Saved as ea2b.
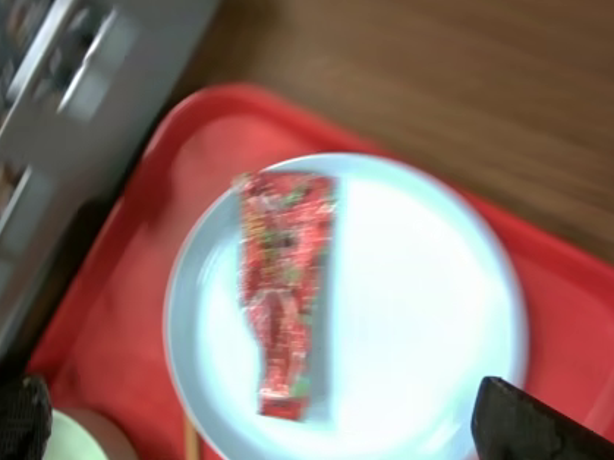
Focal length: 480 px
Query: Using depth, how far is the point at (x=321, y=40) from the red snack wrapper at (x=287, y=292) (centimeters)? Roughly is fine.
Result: approx. 16 cm
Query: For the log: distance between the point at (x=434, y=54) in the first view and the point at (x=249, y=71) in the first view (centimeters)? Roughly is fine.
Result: approx. 11 cm
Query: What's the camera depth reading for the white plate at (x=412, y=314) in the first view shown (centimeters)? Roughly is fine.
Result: approx. 26 cm
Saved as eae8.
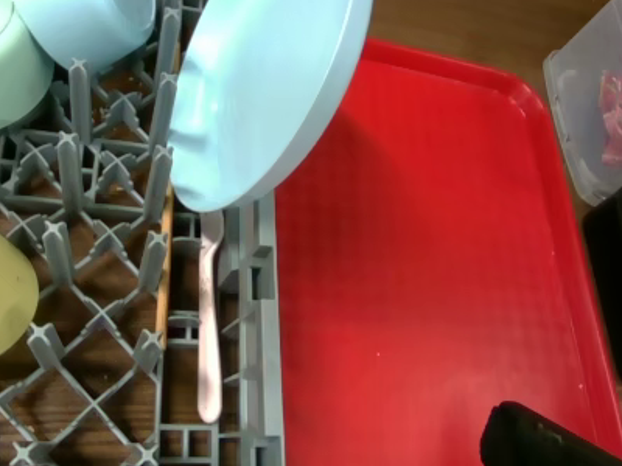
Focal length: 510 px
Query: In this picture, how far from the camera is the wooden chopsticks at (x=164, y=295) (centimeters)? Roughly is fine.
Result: approx. 30 cm
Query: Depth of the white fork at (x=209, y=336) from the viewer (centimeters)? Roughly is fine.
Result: approx. 31 cm
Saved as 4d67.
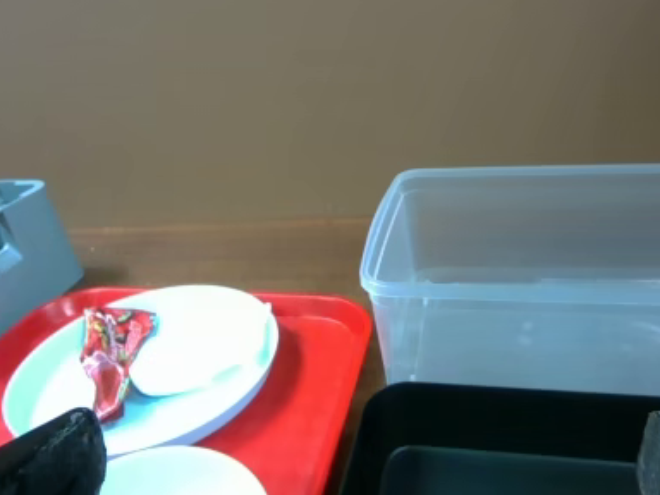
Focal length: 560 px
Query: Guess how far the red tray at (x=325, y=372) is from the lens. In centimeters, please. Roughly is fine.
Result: approx. 40 cm
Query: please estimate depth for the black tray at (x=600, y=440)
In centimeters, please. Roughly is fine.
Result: approx. 30 cm
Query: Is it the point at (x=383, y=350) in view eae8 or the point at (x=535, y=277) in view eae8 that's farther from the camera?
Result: the point at (x=535, y=277) in view eae8
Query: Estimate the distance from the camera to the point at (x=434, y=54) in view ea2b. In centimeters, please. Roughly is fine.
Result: approx. 28 cm
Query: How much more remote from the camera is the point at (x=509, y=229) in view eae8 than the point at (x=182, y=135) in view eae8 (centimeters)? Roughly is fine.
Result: approx. 12 cm
